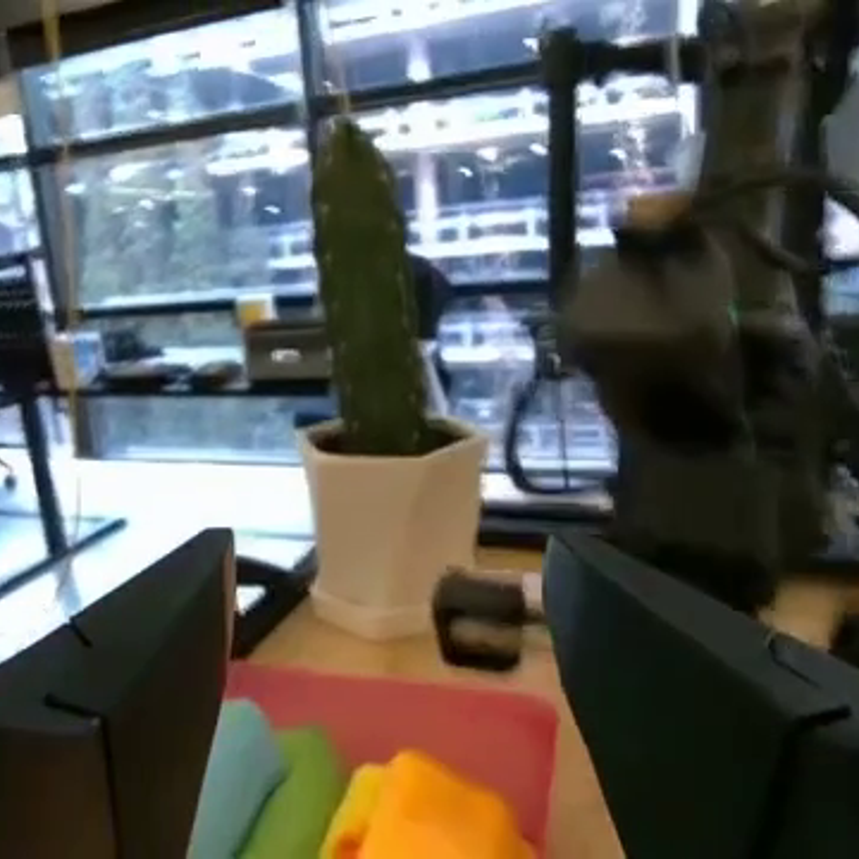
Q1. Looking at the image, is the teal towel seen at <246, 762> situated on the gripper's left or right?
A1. left

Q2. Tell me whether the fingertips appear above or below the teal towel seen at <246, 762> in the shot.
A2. above

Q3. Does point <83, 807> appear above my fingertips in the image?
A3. no

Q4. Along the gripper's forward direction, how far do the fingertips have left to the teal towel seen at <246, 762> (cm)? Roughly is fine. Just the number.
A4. 17

